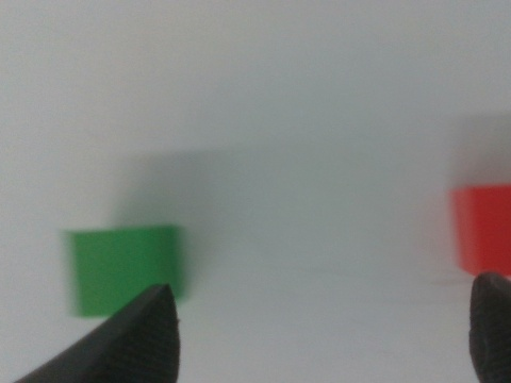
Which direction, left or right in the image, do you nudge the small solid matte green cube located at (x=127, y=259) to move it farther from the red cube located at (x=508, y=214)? Left
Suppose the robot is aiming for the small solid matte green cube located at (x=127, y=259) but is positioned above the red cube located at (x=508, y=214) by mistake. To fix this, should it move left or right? Left
